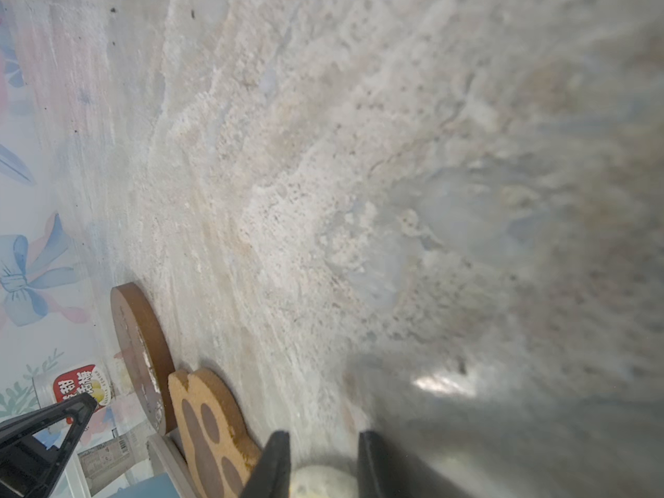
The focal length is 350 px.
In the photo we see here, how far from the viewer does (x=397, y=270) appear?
7.5cm

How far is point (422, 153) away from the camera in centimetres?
6.5

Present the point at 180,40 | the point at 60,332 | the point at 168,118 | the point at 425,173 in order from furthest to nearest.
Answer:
the point at 60,332 > the point at 168,118 > the point at 180,40 > the point at 425,173

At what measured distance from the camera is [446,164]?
0.203ft

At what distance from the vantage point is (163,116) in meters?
0.145

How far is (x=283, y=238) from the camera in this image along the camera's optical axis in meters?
0.103

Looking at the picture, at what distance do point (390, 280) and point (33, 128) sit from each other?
2.180 ft

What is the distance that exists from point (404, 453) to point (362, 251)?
4.8 cm

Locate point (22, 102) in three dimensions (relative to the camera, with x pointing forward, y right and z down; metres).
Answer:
(0.503, -0.454, -0.201)

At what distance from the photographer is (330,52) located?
7.4 centimetres

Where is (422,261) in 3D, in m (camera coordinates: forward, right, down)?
(0.070, 0.018, 0.002)

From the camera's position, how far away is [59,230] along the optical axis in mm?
566

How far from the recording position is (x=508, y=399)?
64 mm

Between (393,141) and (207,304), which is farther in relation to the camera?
(207,304)

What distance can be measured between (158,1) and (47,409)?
0.315m

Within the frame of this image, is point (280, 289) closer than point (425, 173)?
No

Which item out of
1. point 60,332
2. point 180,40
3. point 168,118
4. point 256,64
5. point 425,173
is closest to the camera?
point 425,173

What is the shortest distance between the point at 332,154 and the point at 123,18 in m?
0.137

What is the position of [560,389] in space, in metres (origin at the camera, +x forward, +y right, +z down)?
(0.057, 0.036, 0.021)

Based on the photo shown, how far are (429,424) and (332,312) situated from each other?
1.34 inches

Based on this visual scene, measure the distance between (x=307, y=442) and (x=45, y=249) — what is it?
0.636 m

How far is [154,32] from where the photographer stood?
13.3 centimetres
